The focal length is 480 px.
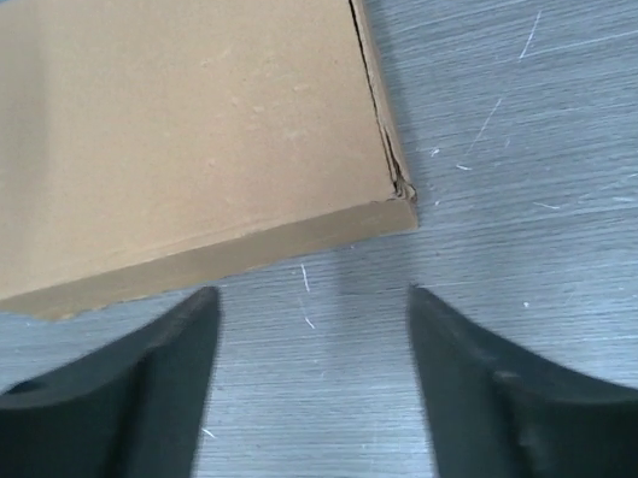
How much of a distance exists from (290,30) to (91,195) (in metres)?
0.138

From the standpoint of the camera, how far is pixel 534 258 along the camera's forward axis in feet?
0.814

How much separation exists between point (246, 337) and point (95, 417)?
0.224 m

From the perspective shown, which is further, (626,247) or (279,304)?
(279,304)

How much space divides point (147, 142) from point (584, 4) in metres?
0.245

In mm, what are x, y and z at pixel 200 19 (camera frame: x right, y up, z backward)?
(-62, 115, -246)

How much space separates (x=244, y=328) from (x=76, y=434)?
0.229m

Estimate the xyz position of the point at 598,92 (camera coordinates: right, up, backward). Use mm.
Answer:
(147, 77, -247)

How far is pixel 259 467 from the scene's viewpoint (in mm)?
280

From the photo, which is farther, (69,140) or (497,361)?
(69,140)

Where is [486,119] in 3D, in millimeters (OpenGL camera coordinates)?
(93, 66, -261)

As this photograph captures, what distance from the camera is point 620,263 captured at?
237 millimetres

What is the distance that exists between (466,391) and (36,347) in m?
0.336

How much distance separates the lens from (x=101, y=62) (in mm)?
261

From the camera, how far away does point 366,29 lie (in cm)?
22.7

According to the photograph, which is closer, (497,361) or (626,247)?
(497,361)

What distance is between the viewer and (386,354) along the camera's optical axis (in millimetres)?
265

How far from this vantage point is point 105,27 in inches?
10.34

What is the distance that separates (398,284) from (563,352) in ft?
0.296

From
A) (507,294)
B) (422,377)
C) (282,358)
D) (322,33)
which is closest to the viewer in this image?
(422,377)

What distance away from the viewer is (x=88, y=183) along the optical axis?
25.7 cm

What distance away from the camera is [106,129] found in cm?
25.6

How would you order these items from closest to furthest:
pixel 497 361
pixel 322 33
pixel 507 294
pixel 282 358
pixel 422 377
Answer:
pixel 497 361 < pixel 422 377 < pixel 322 33 < pixel 507 294 < pixel 282 358
